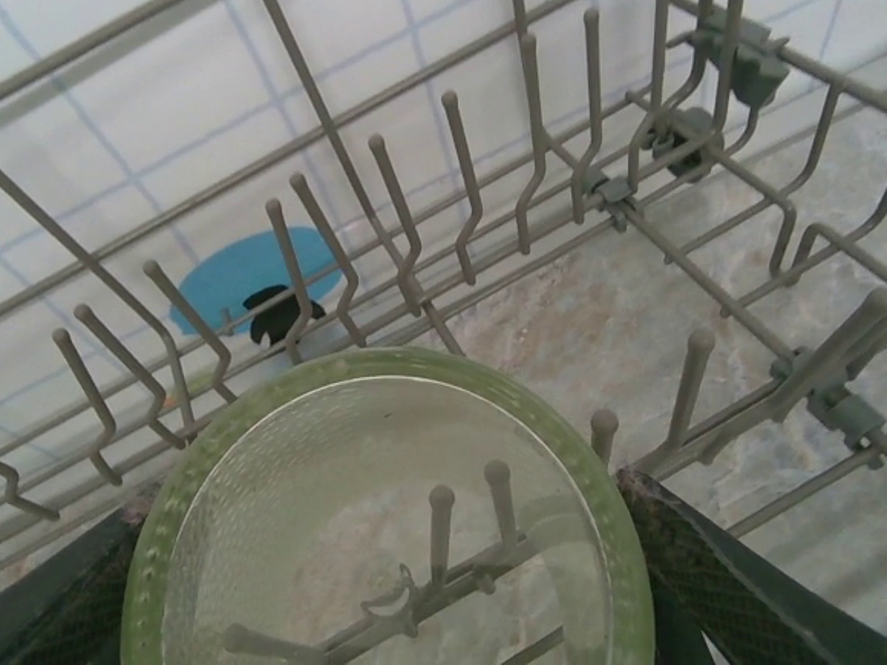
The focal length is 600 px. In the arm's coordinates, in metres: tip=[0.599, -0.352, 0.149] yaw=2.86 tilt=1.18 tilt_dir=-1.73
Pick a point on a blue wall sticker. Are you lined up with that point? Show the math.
Blue wall sticker: pixel (253, 279)
Going straight down, the gripper lands at: (512, 649)
Error right in the picture ≈ -0.104 m
Error up in the picture ≈ 0.159 m
Picture right, in the arm's axes = (cos(yaw), sin(yaw)) = (cos(2.86), sin(2.86)) = (-0.961, 0.278)
Picture up, in the arm's axes = (-sin(yaw), cos(yaw)) = (-0.278, -0.961)
Move = error right × picture right + error up × picture up = -0.104 × (-0.961, 0.278) + 0.159 × (-0.278, -0.961) = (0.056, -0.182) m
Goal = tip + move = (0.599, -0.352) + (0.056, -0.182) = (0.655, -0.534) m
Length of the move = √(0.056² + (-0.182)²) = 0.190 m
Lined up (within 0.02 m)? 0.190 ≥ 0.02, so no
